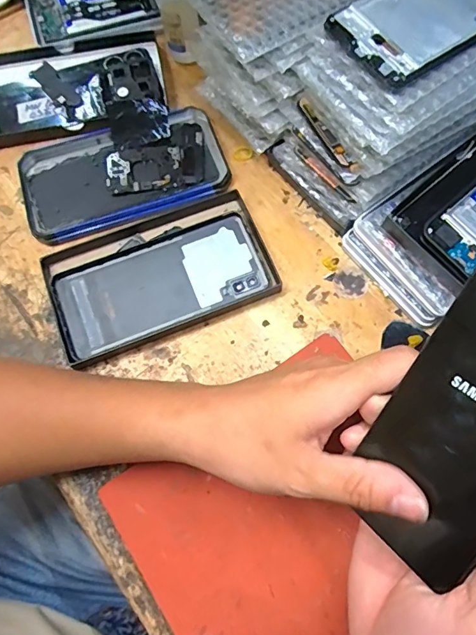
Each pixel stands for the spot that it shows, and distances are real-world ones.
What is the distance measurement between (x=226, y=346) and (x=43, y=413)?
0.14 meters

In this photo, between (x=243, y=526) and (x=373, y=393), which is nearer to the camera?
(x=373, y=393)

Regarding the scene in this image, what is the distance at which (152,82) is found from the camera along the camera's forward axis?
44.0 cm

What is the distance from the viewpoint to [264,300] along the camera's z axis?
1.216 ft

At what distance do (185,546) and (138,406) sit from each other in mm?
109

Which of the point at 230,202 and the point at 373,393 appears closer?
the point at 373,393

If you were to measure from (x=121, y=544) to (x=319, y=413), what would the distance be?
175 millimetres

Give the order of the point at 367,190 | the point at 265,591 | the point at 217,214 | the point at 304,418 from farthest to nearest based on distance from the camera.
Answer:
the point at 217,214 > the point at 367,190 > the point at 265,591 > the point at 304,418

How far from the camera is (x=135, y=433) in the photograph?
262 millimetres

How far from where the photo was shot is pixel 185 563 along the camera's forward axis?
0.999ft

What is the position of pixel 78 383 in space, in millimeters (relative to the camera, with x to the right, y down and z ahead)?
(-99, 41, 294)

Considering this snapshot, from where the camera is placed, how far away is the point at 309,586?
0.972 ft

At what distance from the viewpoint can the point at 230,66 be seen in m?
0.36

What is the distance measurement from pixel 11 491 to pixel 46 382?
8.85 inches

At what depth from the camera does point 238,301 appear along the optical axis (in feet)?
1.21

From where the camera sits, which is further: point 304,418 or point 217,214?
point 217,214

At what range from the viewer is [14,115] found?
0.43 metres

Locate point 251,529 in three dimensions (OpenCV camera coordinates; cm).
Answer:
(1.0, 14.2, 31.0)

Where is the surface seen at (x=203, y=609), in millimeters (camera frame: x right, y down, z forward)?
(-21, 185, 293)

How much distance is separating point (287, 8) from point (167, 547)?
1.216ft

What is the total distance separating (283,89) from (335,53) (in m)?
0.05

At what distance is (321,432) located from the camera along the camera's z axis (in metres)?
0.24

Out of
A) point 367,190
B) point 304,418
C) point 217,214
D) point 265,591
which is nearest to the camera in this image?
point 304,418
